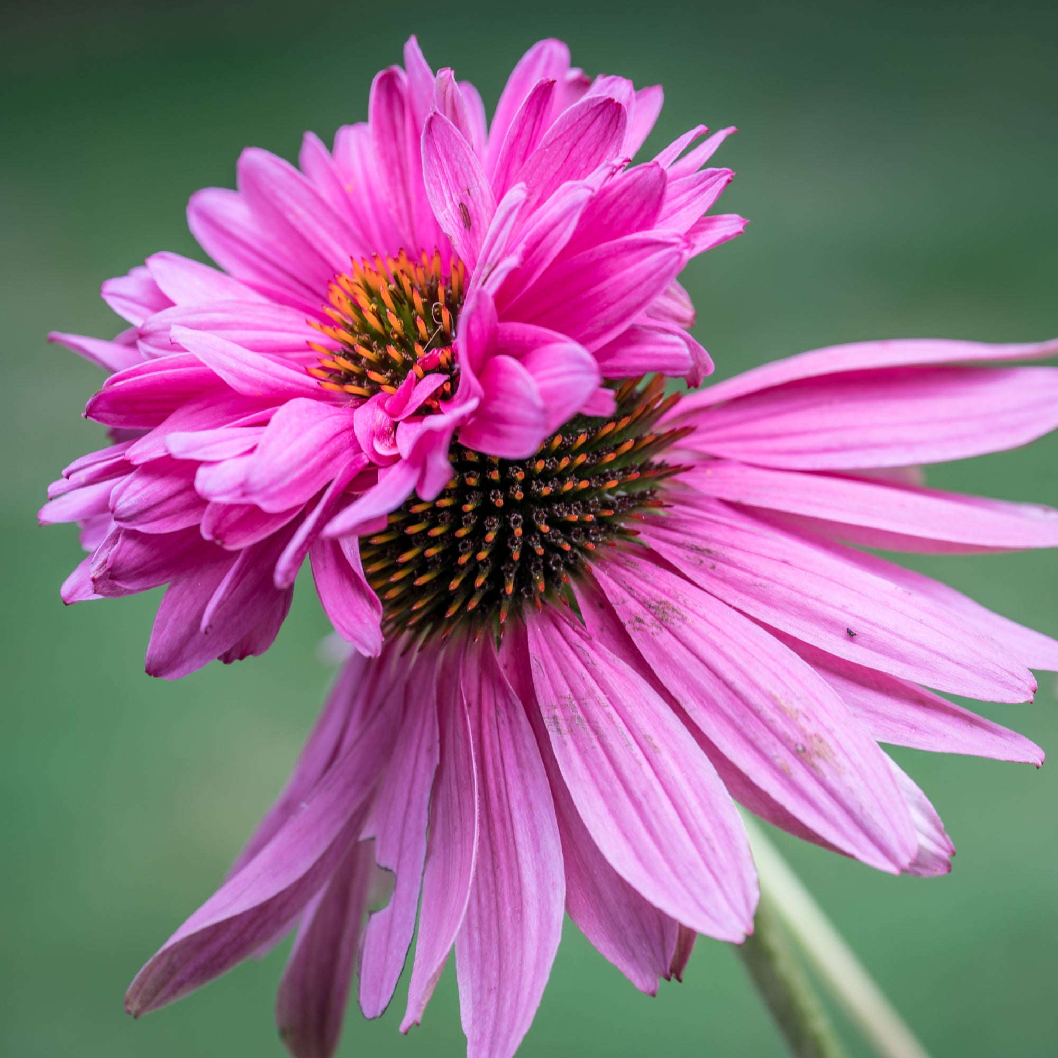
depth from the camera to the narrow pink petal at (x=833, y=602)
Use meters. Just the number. 0.112
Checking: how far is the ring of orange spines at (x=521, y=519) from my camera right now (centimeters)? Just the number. 12.3
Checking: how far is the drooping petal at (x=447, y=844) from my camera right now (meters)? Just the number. 0.113
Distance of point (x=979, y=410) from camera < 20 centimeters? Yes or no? Yes.
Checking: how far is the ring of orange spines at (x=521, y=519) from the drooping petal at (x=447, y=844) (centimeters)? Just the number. 3.0
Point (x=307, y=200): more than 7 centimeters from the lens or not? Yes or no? Yes.
